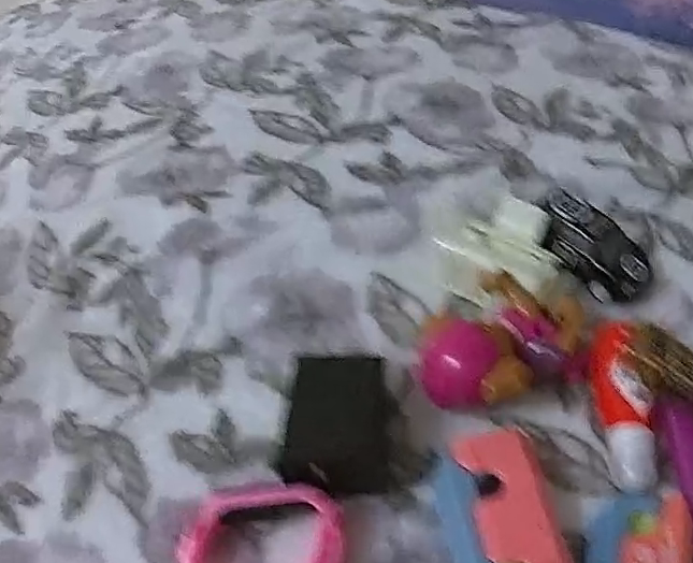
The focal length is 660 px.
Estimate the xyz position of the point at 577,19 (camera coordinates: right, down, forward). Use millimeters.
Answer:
(180, -225, 496)

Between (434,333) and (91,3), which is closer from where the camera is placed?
(434,333)

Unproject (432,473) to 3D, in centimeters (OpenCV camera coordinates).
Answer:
(3.5, 7.8, 25.9)

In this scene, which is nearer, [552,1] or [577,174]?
[577,174]

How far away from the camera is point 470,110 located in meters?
0.42

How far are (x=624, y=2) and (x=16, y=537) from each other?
1.789 feet

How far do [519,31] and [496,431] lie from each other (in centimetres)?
35.9

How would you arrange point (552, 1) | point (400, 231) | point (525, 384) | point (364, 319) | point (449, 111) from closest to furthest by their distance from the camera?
point (525, 384) < point (364, 319) < point (400, 231) < point (449, 111) < point (552, 1)

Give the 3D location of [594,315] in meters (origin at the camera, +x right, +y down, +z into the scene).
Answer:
(0.120, 0.014, 0.304)

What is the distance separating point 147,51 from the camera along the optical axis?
1.665ft

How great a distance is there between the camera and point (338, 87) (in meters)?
0.44

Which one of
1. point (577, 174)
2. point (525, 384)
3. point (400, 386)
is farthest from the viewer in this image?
point (577, 174)

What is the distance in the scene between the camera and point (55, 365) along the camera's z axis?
1.015 ft

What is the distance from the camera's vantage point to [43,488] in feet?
0.88

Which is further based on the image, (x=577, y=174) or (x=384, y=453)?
(x=577, y=174)

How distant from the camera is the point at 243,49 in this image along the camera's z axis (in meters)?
0.48

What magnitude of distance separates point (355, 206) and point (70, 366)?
6.72 inches

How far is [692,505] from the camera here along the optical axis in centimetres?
23.0

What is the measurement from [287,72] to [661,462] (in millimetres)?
356

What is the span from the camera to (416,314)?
31.1 cm

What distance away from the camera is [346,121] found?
41.4cm

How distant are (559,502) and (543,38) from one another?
37.0 cm

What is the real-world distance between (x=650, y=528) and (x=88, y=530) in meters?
0.23
